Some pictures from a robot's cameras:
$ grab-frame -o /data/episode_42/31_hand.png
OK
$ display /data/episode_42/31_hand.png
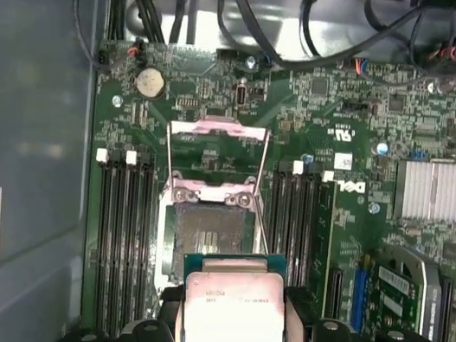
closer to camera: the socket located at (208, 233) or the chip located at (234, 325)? chip
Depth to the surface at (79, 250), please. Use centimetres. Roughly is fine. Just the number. 25
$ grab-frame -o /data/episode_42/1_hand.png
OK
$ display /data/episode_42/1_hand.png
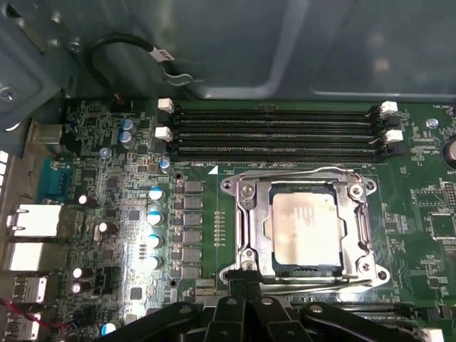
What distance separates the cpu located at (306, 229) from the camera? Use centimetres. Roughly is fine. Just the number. 17
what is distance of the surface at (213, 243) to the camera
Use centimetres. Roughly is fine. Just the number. 18
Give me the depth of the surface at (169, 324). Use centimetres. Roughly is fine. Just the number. 10
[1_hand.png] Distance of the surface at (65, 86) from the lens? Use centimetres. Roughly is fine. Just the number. 16
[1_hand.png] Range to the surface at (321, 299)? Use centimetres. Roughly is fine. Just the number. 17
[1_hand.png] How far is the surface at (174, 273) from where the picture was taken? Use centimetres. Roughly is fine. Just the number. 17
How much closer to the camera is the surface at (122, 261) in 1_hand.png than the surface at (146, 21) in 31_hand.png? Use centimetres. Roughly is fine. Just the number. 8
